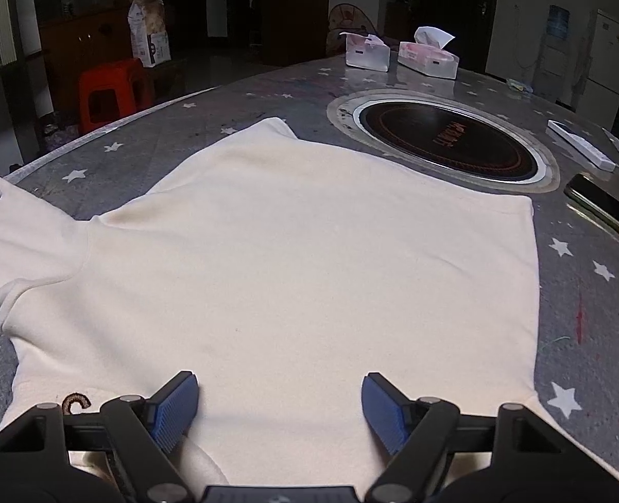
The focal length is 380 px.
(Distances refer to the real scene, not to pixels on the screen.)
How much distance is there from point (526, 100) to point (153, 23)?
195.0 cm

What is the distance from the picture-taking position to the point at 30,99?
1323mm

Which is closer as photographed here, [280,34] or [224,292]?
[224,292]

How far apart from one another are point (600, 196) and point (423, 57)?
0.501 m

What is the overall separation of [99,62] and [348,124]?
2.003 m

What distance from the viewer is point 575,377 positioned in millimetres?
173

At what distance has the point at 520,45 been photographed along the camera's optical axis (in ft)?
11.654

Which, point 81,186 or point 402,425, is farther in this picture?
point 81,186

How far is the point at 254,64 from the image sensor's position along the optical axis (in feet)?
11.599

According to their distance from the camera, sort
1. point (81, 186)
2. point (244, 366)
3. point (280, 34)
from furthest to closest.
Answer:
point (280, 34) → point (81, 186) → point (244, 366)

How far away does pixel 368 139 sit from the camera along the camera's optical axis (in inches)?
15.62

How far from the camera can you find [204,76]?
312.6 centimetres

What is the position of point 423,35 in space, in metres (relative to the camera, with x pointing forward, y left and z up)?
(0.740, -0.263, 0.491)

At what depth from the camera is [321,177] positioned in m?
0.294

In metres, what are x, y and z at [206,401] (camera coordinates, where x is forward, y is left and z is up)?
(0.147, 0.043, -0.063)

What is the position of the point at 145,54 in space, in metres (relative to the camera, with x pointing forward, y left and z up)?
(1.821, 0.892, 1.144)

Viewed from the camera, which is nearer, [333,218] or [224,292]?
[224,292]

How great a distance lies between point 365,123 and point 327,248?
0.266 metres

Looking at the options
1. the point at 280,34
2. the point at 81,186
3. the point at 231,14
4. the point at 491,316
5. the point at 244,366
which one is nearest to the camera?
the point at 244,366

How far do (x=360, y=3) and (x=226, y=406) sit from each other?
439.1cm

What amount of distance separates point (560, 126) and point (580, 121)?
278 millimetres

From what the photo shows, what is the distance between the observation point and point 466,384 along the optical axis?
15.8cm

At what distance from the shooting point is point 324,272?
0.215m
